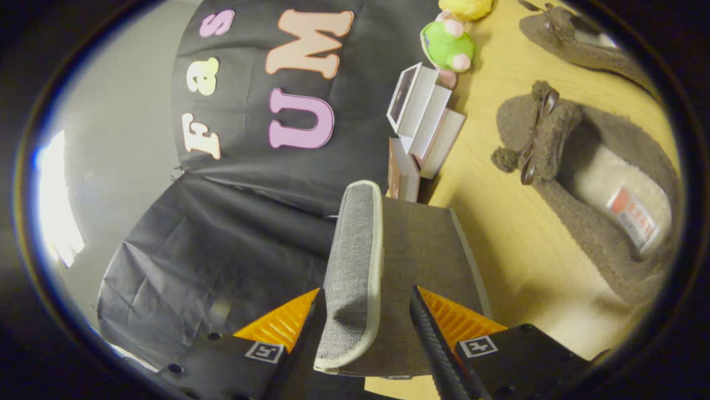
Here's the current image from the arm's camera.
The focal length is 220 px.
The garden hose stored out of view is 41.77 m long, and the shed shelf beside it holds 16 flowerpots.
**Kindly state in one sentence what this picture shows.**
The picture shows a wide-angle view of a two-fingered gripper at a grey fabric item, with dark shoes on one side and black material with colourful letters on the other.

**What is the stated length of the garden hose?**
41.77 m

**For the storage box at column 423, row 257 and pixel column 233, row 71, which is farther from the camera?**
pixel column 233, row 71

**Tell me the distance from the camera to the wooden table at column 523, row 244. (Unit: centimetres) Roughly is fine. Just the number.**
17

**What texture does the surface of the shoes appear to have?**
Fuzzy and woolly

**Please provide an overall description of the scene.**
A gripper with orange and black fingers is positioned around a grey fabric-covered object with pale edging. To the left, black material bears colourful letters, while a pair of dark fuzzy shoes rests on a light wood-coloured surface to the right. Small box-like items and green and yellow toy-like objects are near the top.

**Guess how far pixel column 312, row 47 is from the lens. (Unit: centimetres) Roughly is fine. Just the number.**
62

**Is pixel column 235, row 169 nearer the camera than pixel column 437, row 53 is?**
No

